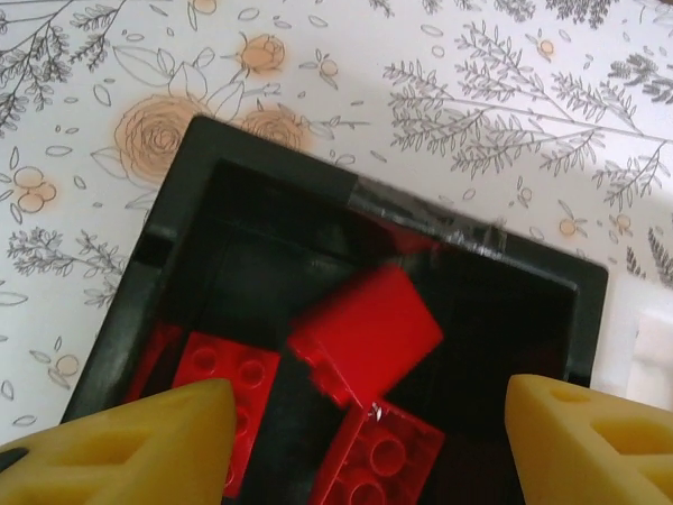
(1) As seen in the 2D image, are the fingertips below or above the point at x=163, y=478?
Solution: Above.
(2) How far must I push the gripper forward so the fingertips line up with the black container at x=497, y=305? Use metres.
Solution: Around 0.058 metres.
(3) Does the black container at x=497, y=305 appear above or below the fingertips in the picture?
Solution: Above.
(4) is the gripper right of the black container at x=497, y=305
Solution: No.
